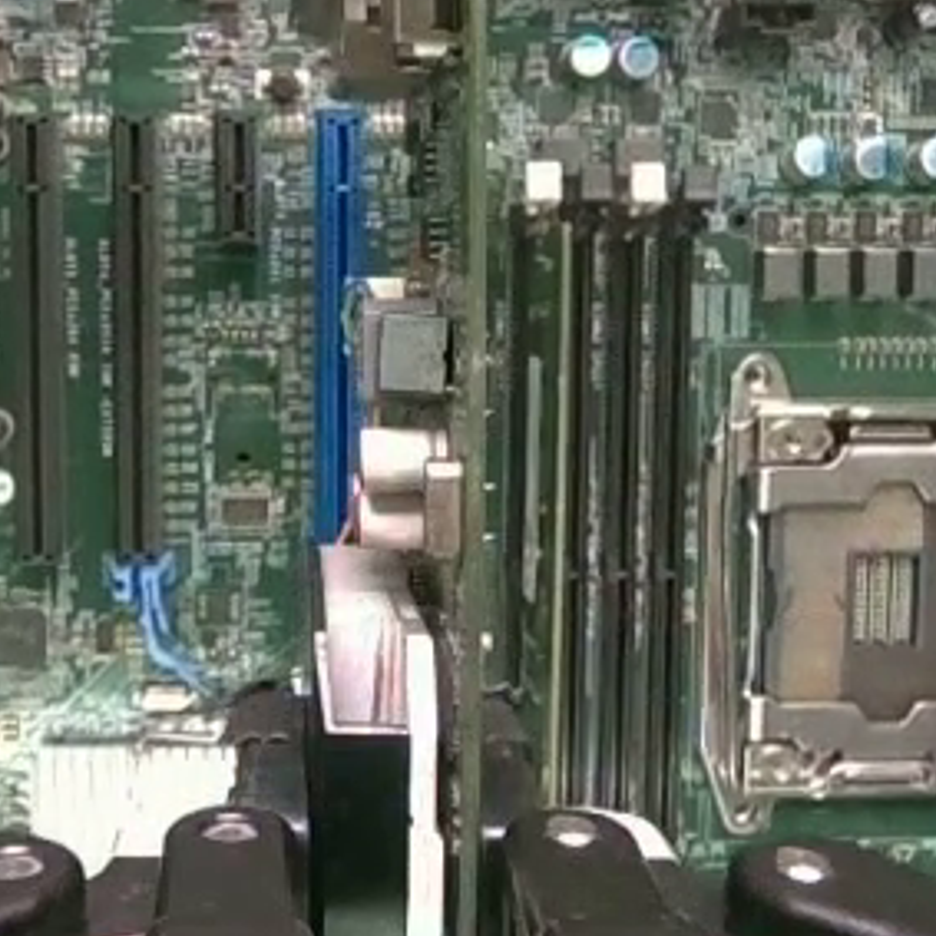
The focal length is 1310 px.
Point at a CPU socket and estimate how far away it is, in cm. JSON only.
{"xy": [878, 636], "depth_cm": 27.4}
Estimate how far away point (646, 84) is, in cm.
26.7
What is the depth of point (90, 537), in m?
0.27
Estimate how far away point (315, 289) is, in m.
0.27
